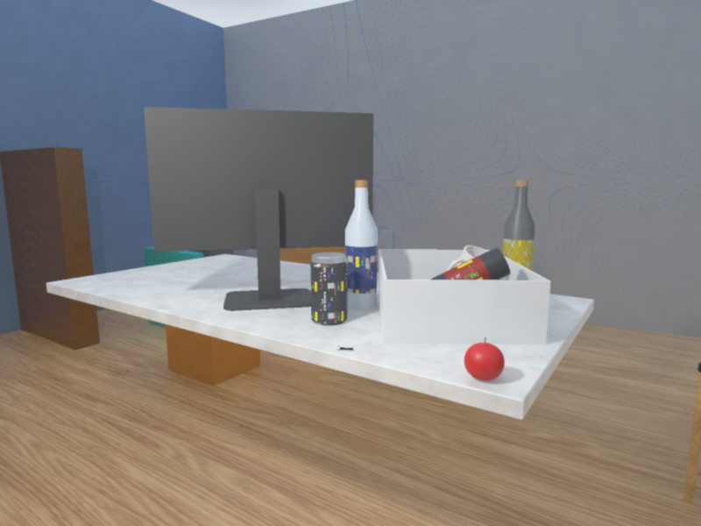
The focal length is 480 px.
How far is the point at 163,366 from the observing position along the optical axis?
263.2 centimetres

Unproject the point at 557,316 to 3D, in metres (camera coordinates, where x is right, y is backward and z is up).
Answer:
(0.462, -1.061, -0.120)

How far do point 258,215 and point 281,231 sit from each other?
0.08 m

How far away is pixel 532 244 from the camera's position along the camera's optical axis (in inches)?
48.12

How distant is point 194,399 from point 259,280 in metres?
1.34

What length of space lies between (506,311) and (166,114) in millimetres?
850

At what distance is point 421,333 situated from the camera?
2.898 feet

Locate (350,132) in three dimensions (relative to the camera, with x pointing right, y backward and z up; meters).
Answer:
(0.001, -1.172, 0.321)

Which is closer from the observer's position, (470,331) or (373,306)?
(470,331)

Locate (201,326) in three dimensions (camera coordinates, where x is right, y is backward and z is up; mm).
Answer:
(-322, -1030, -138)

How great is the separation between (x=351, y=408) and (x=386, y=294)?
1.41 metres

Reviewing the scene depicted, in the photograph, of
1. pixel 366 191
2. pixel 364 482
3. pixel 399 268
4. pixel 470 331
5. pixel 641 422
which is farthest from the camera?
pixel 641 422

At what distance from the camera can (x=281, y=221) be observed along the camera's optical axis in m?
1.18

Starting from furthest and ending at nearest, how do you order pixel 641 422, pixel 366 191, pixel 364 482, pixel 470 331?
pixel 641 422, pixel 364 482, pixel 366 191, pixel 470 331

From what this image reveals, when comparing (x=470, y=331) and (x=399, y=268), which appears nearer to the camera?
(x=470, y=331)

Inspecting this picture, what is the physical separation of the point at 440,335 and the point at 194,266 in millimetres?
1081

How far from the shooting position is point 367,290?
1.11 metres

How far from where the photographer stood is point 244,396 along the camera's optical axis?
2.27 metres

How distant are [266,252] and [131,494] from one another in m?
1.02

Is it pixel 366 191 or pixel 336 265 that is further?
pixel 366 191

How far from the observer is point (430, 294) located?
0.87 meters

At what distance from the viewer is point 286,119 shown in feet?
3.73

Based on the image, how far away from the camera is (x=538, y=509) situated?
4.876ft
